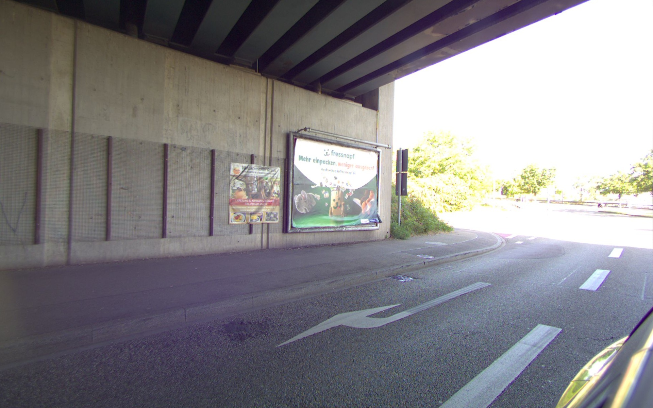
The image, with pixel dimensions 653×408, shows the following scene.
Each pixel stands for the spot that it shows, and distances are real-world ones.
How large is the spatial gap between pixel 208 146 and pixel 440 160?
55.4 meters

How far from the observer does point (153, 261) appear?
6895mm

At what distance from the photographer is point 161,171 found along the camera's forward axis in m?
7.37

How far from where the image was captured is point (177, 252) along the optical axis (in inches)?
299

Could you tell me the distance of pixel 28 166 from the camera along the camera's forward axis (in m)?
5.95

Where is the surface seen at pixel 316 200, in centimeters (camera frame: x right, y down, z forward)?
(-17, 1, 1002)

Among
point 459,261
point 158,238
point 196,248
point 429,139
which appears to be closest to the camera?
point 158,238

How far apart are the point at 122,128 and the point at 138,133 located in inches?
12.0

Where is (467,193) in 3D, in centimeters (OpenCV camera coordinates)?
(2106, -95, 4889)

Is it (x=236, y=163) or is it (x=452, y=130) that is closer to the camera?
(x=236, y=163)

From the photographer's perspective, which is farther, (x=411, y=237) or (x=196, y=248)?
(x=411, y=237)

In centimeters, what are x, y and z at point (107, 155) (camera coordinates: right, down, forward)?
(-426, -85, 671)

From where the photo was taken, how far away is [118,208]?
270 inches

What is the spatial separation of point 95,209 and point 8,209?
1.25 meters

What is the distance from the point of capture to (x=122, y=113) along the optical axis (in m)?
6.86

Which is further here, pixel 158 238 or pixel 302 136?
pixel 302 136

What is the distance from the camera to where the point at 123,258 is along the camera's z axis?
6905 mm

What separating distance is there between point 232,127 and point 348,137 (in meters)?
3.47

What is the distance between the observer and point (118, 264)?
21.1 ft

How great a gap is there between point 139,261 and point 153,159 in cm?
209

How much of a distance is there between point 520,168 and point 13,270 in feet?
225

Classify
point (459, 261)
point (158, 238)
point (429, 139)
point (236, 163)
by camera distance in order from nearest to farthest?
point (158, 238), point (236, 163), point (459, 261), point (429, 139)

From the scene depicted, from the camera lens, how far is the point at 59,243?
20.6 ft
